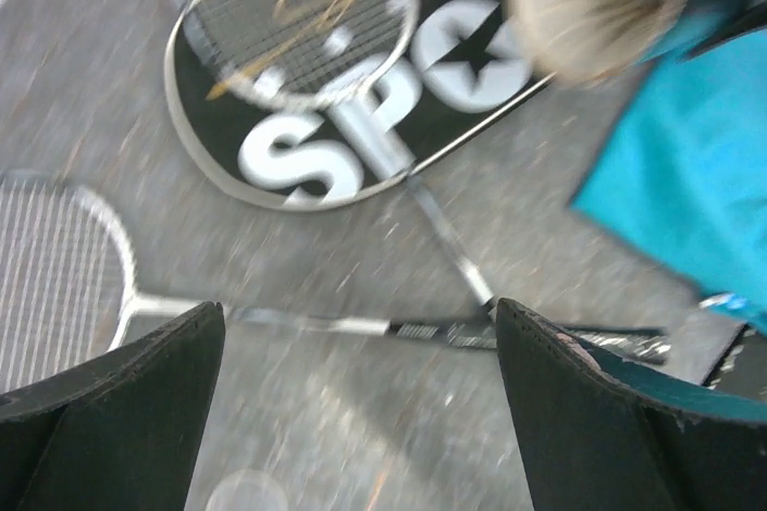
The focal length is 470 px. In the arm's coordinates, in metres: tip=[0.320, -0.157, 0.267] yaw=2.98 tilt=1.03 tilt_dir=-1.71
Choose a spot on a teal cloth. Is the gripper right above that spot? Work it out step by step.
Teal cloth: at (701, 187)
Where the gripper would land: (371, 318)
Offset right in the picture ~ 0.278 m
Offset up in the picture ~ 0.105 m
Picture right, in the arm's axes = (cos(yaw), sin(yaw)) = (cos(2.98), sin(2.98)) = (-0.987, 0.161)
Picture up, in the arm's axes = (-sin(yaw), cos(yaw)) = (-0.161, -0.987)
Move = offset right * picture right + offset up * picture up = 0.278 * (-0.987, 0.161) + 0.105 * (-0.161, -0.987) = (-0.291, -0.059) m
Goal = tip + move = (0.320, -0.157) + (-0.291, -0.059) = (0.029, -0.216) m
Distance to move = sqrt((-0.291)**2 + (-0.059)**2) = 0.297 m
Lined up (within 0.02 m)? 0.297 >= 0.02, so no
